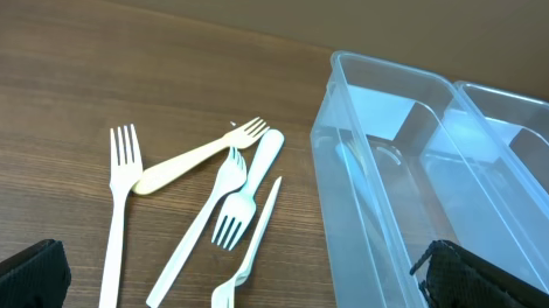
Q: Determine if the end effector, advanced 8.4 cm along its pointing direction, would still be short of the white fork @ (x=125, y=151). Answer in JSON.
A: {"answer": true}
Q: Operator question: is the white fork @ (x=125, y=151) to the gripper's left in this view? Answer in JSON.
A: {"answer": true}
